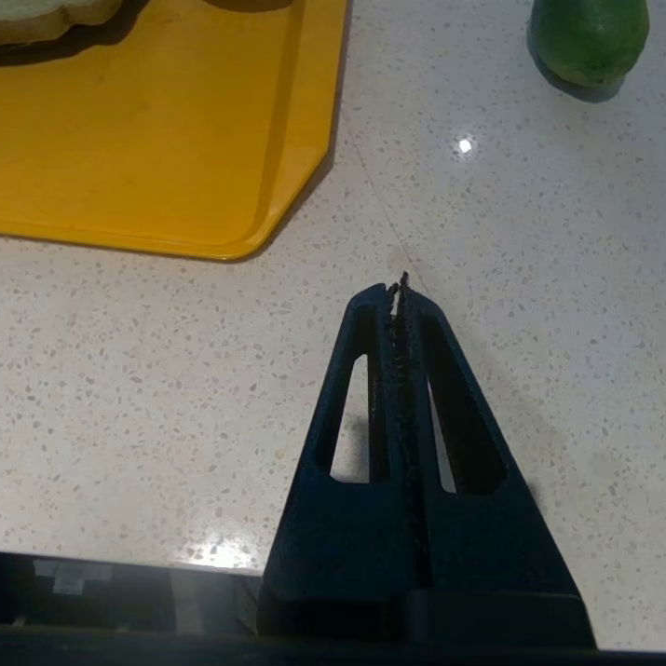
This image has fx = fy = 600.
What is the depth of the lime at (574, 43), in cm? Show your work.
Physical span ≈ 6.4 cm
Endpoints: (534, 43), (645, 43)
Span in the image = 645 − 534 = 111 px
Depth = focal length × physical span / span in the image = 600 × 6.4 / 111 = 34.6 cm
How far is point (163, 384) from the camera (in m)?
0.325
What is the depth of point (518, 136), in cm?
38.1
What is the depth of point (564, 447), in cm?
32.9
